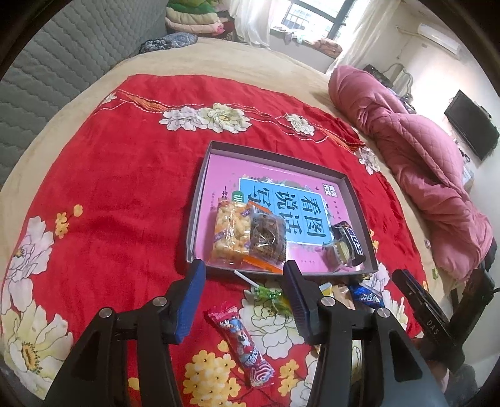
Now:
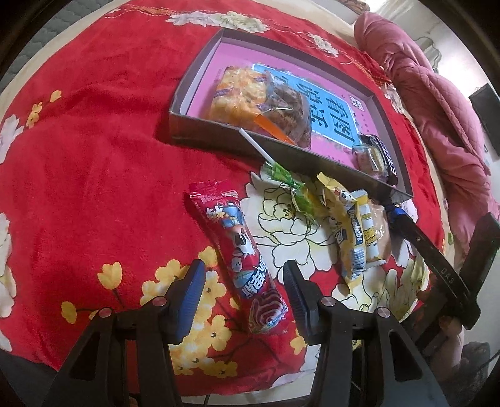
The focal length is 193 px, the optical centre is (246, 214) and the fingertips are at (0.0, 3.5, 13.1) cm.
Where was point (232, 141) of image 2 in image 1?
[229, 274]
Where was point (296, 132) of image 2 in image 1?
[274, 256]
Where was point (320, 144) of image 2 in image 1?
[294, 252]
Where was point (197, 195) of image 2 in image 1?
[212, 314]
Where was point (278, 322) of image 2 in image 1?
[269, 378]
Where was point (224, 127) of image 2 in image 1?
[223, 269]
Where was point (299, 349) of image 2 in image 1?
[285, 392]
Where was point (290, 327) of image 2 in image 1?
[276, 380]
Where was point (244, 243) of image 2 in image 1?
[244, 340]
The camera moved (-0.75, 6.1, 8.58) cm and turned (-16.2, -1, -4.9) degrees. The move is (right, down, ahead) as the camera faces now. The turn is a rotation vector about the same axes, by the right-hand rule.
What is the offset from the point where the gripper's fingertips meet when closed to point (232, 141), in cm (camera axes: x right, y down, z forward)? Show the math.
In image 1: (229, 274)
Lens distortion: too large to triangulate
Estimated depth ~ 14.2 cm
Right of the camera ~ -1.1 cm
Down from the camera ~ -5.6 cm
Offset = (right, down, depth) - fingertips = (-1.1, -5.6, 14.2) - (0.0, 3.5, 13.1) = (-1.1, -9.1, 1.1) cm
Is that point where the fingertips would close? no
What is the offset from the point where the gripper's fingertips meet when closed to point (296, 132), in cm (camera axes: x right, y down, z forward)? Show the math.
In image 1: (274, 256)
Lens distortion: too large to triangulate
Estimated depth ~ 15.6 cm
Right of the camera ~ 4.5 cm
Down from the camera ~ -7.2 cm
Offset = (right, down, depth) - fingertips = (4.5, -7.2, 15.6) - (0.0, 3.5, 13.1) = (4.5, -10.7, 2.5) cm
Is that point where the fingertips would close? no
